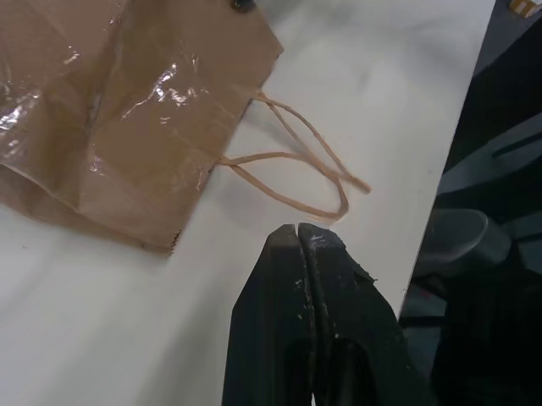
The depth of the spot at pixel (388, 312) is 6 centimeters.
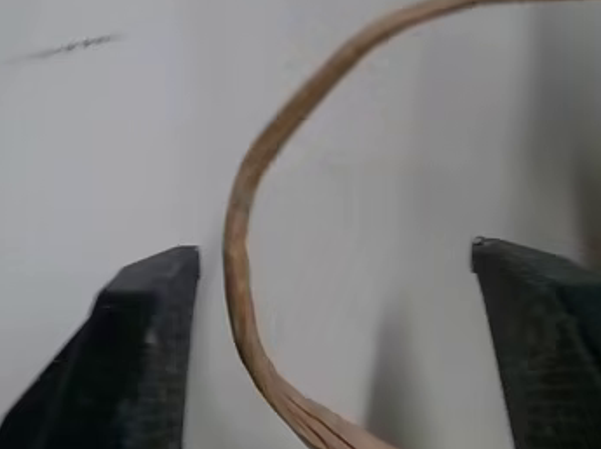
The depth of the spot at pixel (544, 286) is 8 centimeters.
